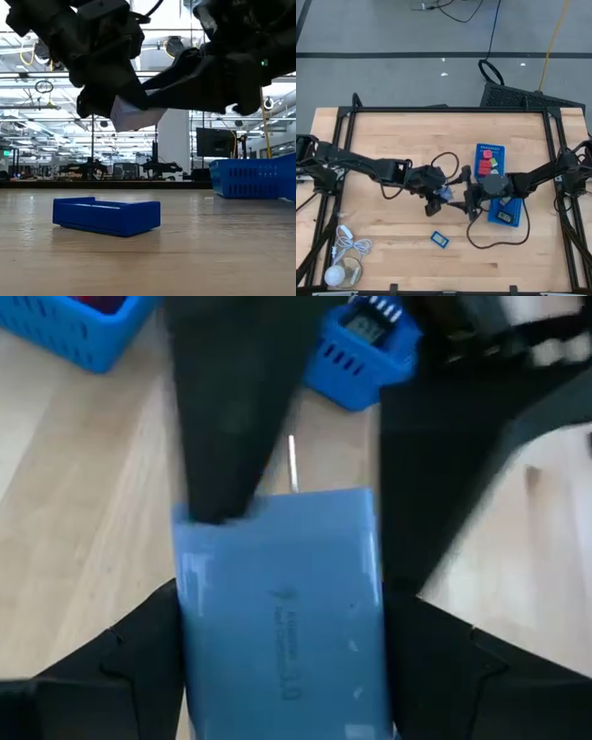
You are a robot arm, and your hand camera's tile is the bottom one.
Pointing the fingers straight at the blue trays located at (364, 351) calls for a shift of 6cm to the right and 7cm up.
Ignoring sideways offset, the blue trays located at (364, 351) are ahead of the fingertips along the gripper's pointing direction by 14cm.
